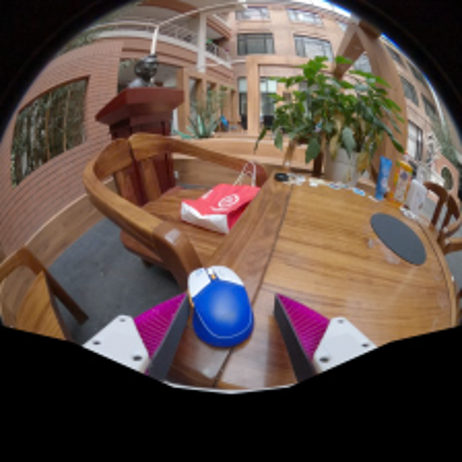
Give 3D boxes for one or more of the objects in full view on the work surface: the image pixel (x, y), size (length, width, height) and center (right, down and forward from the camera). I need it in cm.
- blue computer mouse: [221, 316], [9.2, 5.9, 4.3], [-1.3, 7.9, 17.9] cm

